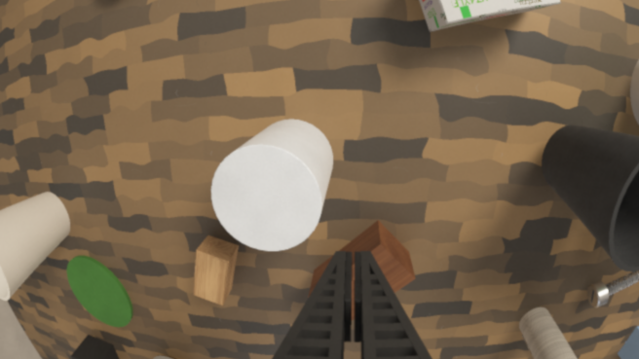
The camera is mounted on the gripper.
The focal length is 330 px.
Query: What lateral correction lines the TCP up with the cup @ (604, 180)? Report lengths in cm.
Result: 12 cm to the right
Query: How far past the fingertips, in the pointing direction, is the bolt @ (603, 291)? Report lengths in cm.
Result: 9 cm
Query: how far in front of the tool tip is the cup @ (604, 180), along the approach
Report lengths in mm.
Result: 27 mm
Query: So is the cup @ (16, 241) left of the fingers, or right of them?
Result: Left
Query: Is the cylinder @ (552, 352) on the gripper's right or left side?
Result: Right
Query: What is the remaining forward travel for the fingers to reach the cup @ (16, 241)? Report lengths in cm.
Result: 4 cm
